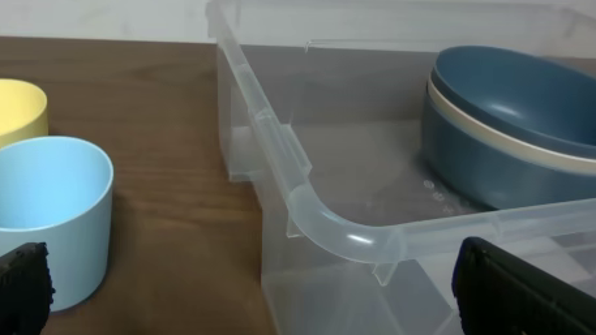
Does the part of the white bowl located at column 561, row 162 fall inside the left half of the frame?
A: yes
B: no
=> B
To tow the dark blue bowl located at column 532, row 98 further from the centre of the photo, which side of it should the rope be tied to, right or left?
A: right
B: left
=> A
